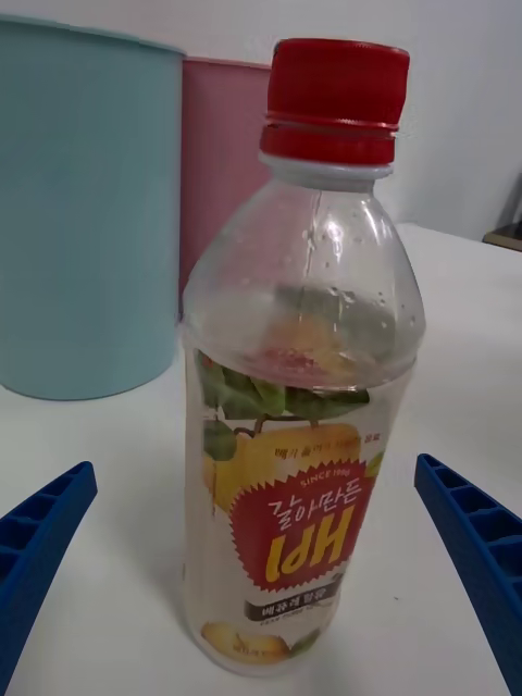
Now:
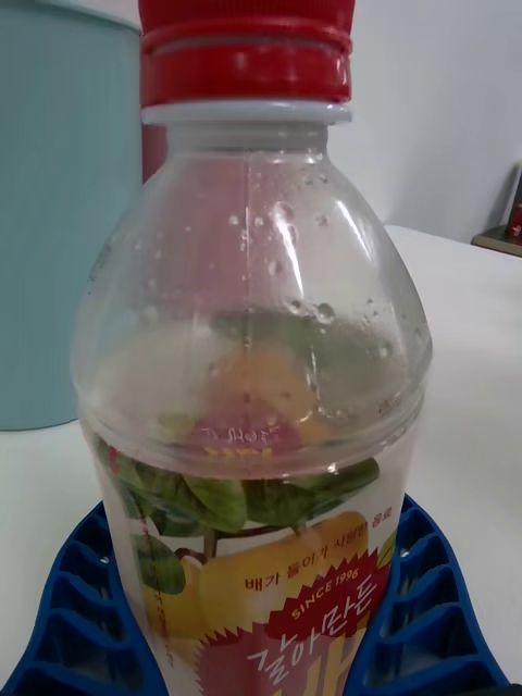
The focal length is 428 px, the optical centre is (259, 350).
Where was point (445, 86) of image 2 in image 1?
[457, 88]
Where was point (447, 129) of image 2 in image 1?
[459, 130]
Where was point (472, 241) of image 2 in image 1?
[483, 239]
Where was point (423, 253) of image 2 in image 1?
[434, 251]
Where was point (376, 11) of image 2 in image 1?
[390, 20]
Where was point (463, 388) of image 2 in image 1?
[469, 374]
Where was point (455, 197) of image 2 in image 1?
[466, 196]
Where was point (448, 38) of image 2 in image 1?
[460, 43]
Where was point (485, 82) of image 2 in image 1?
[497, 83]
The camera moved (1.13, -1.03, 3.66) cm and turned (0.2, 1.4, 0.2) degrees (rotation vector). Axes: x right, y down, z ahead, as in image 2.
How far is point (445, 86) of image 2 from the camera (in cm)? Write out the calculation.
In image 1: (457, 88)
Lens distortion: small
Without the rotation = (457, 88) rotated by (-0.2, -1.4, -0.2) degrees = (443, 92)
Disparity in y = 92 - 86 = 6 px, too small to triangulate
Depth by eye: about 82.0 cm
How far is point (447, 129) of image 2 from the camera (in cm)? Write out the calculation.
In image 1: (459, 130)
Lens distortion: small
Without the rotation = (459, 130) rotated by (-0.2, -1.4, -0.2) degrees = (445, 134)
Disparity in y = 134 - 129 = 5 px, too small to triangulate
Depth by eye: about 91.0 cm
